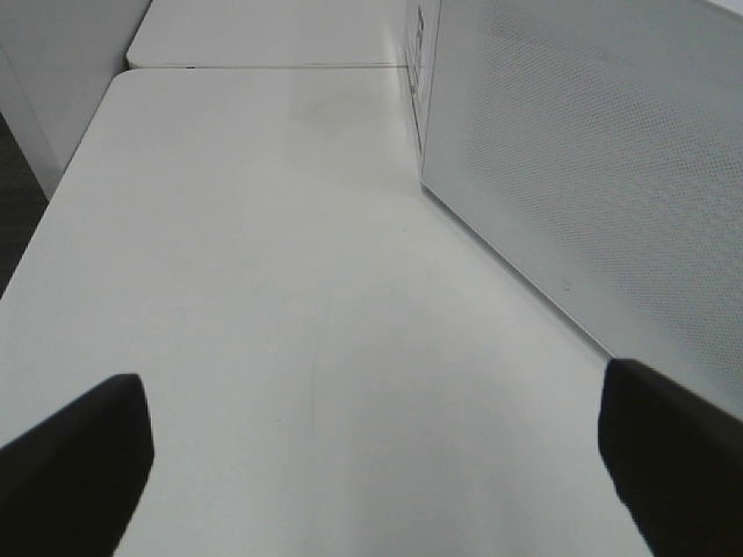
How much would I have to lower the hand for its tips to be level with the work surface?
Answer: 0.248 m
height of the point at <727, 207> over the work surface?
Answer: 0.161 m
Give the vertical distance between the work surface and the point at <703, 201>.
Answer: 0.156 m
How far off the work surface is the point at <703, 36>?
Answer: 0.231 m
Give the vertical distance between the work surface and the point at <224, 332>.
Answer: 0.000 m
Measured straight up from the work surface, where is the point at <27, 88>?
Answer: 0.081 m
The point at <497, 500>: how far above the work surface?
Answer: 0.000 m
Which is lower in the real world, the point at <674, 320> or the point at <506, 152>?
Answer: the point at <674, 320>
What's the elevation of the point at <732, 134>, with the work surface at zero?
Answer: 0.196 m
